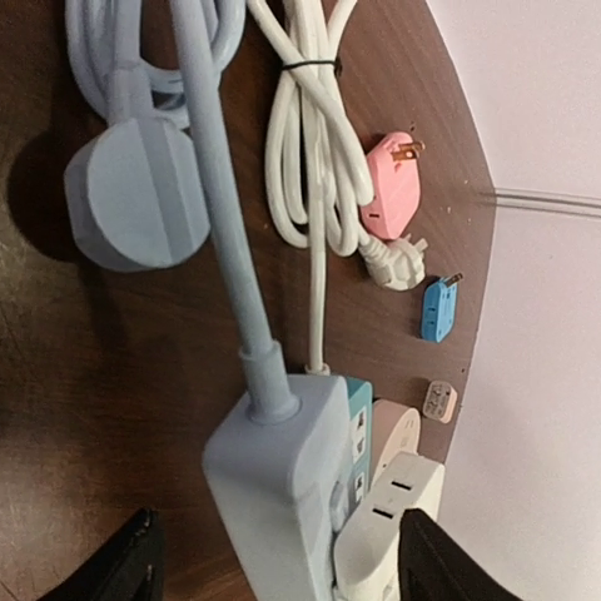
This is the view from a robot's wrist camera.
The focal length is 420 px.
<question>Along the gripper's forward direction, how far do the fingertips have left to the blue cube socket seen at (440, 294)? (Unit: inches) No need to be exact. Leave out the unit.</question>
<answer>11</answer>
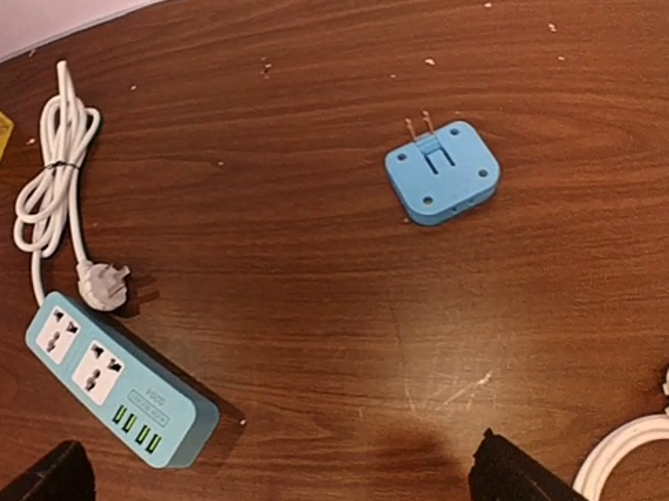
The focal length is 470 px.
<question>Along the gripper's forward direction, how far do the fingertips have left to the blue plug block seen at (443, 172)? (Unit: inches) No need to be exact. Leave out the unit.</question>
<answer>8</answer>
